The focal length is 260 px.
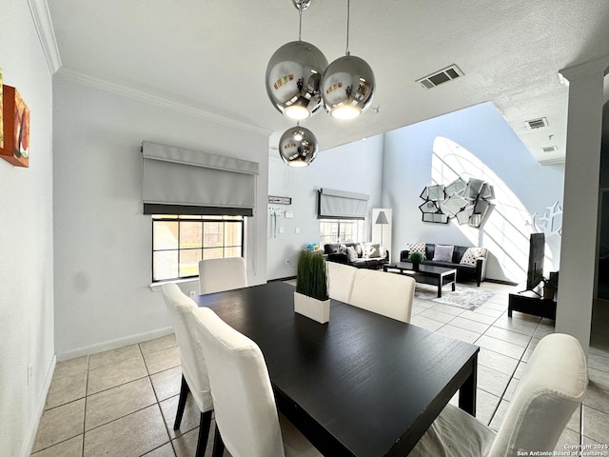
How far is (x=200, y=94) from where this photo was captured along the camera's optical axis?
2.70 meters

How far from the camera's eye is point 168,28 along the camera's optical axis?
1766mm

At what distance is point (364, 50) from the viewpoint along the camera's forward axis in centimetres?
197

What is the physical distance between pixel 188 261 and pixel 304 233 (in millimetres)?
3418

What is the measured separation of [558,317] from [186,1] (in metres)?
3.62

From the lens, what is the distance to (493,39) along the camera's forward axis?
1.81 meters

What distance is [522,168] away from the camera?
5879 mm

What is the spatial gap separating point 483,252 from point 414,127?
13.0 ft

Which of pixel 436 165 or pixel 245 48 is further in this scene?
pixel 436 165

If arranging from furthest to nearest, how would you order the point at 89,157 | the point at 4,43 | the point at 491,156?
the point at 491,156, the point at 89,157, the point at 4,43

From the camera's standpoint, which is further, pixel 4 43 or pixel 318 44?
pixel 318 44

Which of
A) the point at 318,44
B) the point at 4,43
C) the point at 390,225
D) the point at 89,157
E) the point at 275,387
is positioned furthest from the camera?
the point at 390,225

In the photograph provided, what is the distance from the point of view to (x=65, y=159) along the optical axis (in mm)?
2367

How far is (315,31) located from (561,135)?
429 cm

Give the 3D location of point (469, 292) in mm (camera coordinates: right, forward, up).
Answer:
(3194, 5109, -1243)

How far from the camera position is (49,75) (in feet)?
7.16

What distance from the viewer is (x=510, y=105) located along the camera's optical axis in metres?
2.89

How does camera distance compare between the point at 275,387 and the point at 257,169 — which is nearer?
the point at 275,387

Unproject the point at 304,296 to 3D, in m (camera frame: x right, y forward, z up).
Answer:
(0.00, 1.65, -0.43)

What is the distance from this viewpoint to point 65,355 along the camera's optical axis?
7.97 ft

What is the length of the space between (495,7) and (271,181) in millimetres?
4548

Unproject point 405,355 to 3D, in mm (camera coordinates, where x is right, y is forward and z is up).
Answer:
(454, 1183, -569)

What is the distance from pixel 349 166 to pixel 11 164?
6.79 m
